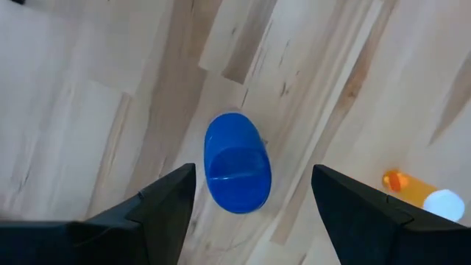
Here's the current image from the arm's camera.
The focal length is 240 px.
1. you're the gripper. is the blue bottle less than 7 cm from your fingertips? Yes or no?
yes
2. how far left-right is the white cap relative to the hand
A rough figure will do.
15 cm right
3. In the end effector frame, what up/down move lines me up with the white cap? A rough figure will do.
6 cm down
